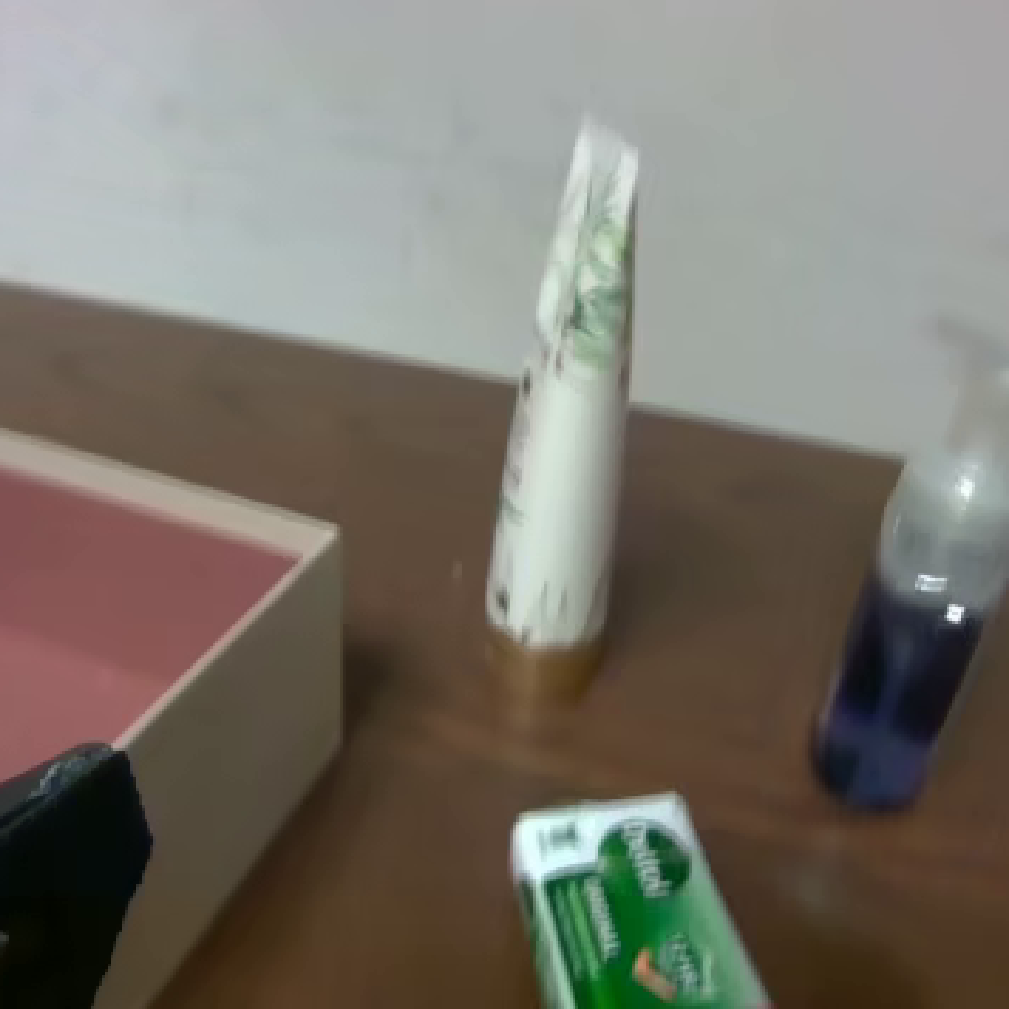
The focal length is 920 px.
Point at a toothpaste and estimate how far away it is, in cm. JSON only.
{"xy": [636, 939], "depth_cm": 24.4}
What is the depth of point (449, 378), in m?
0.630
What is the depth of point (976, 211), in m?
0.518
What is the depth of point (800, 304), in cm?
56.4
